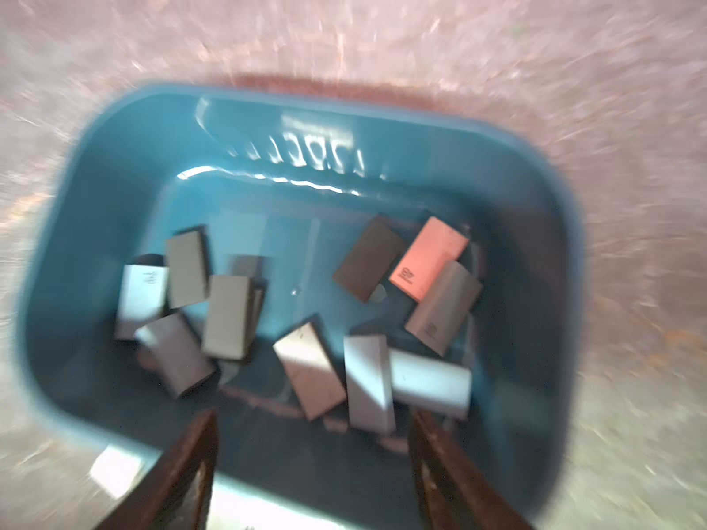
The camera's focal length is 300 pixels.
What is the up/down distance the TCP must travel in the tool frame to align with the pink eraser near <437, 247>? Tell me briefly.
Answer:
1.6 centimeters up in the tool frame.
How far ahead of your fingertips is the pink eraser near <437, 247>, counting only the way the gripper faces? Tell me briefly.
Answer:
9.7 centimeters in the pointing direction.
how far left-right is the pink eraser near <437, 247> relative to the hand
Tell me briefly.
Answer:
7.2 centimeters right, more or less.
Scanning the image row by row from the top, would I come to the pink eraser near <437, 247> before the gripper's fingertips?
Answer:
Yes.
